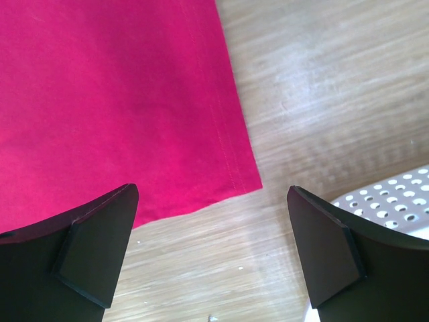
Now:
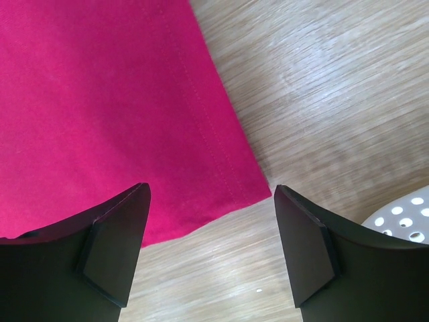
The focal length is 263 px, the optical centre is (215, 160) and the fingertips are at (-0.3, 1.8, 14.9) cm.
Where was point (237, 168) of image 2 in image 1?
[240, 164]
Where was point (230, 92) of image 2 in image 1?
[243, 108]
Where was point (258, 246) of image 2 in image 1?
[245, 229]
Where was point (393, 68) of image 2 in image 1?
[355, 107]
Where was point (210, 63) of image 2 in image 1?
[233, 86]
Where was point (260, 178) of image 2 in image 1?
[256, 173]
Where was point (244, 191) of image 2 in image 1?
[243, 182]
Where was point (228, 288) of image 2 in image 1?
[216, 264]
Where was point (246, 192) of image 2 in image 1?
[244, 183]
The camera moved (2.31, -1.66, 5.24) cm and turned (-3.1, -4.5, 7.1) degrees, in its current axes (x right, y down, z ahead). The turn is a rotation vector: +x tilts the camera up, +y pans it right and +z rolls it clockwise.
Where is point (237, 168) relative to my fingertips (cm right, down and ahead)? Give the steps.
Same point in image 1: (240, 164)
Lens distortion: small
Without the rotation = (240, 164) rotated by (3.1, 4.5, -7.1) degrees = (260, 145)
Disparity in x = 260 - 237 = 23 px
Pixels from centre = 260 - 215 = 45 px
Depth = (focal length * move right - pixels from centre * move ahead) / disparity = (263 * 2.31 - 45 * 5.24) / 23 = (607.53 - 235.8) / 23 = 371.73 / 23 = 16.2 cm
Right of the camera = (x - centre x) * depth / focal length = (237 - 215) * 16.2 / 263 = 1.4 cm
Down from the camera = (y - centre y) * depth / focal length = (168 - 160) * 16.2 / 263 = 0.5 cm
From the fingertips = (right, down, depth) - fingertips = (1.4, 0.5, 16.2) - (-0.3, 1.8, 14.9) = (1.7, -1.3, 1.3) cm
Would the fingertips close on that exact spot? no
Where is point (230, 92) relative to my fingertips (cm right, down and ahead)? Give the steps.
Same point in image 1: (243, 108)
Lens distortion: small
Without the rotation = (243, 108) rotated by (3.1, 4.5, -7.1) degrees = (257, 88)
Disparity in x = 257 - 230 = 27 px
Pixels from centre = 257 - 215 = 42 px
Depth = (focal length * move right - pixels from centre * move ahead) / disparity = (263 * 2.31 - 42 * 5.24) / 27 = (607.53 - 220.08) / 27 = 387.45 / 27 = 14.3 cm
Right of the camera = (x - centre x) * depth / focal length = (230 - 215) * 14.3 / 263 = 0.8 cm
Down from the camera = (y - centre y) * depth / focal length = (92 - 160) * 14.3 / 263 = -3.7 cm
From the fingertips = (right, down, depth) - fingertips = (0.8, -3.7, 14.3) - (-0.3, 1.8, 14.9) = (1.1, -5.5, -0.6) cm
Would the fingertips close on that exact spot? no
